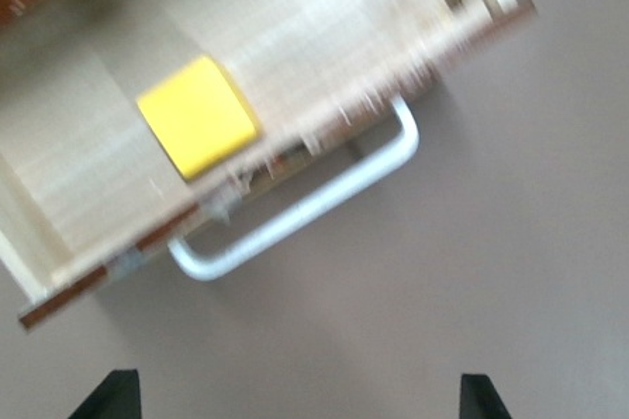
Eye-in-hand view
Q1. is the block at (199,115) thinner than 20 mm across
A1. no

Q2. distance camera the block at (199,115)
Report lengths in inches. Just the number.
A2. 11.7

